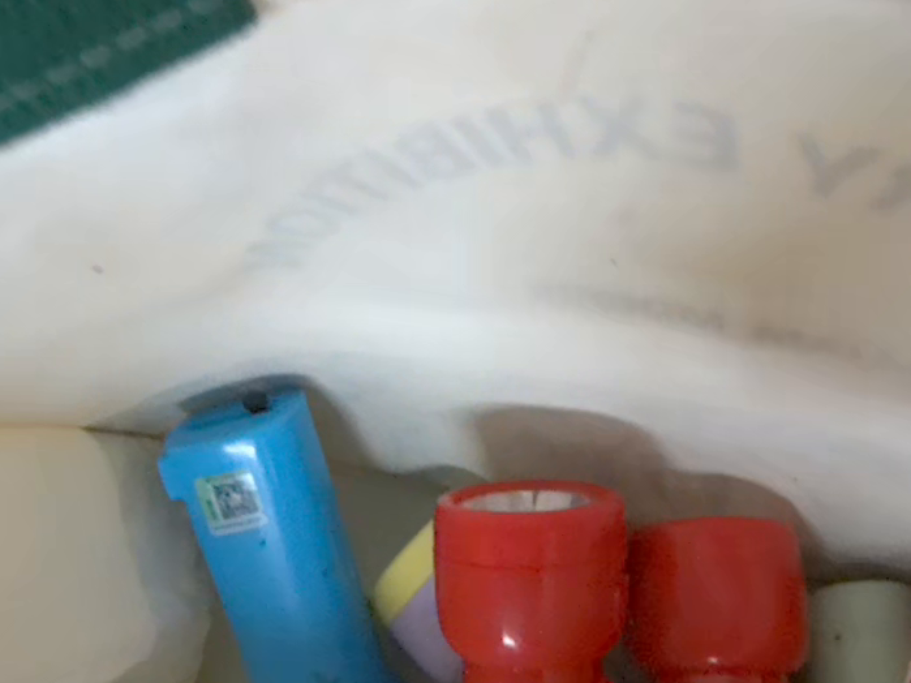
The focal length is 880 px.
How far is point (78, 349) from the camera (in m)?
0.164
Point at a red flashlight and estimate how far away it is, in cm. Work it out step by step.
Position in the image: (524, 540)
Endpoints: (439, 610), (623, 617)
Apparent size = sqrt((623 - 439)^2 + (617 - 610)^2) = 184 px
Real size: about 4.1 cm
Depth = focal length * real size / apparent size = 880 * 4.1 / 184 = 19.6 cm
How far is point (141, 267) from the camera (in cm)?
14.1
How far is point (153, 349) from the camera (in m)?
0.181
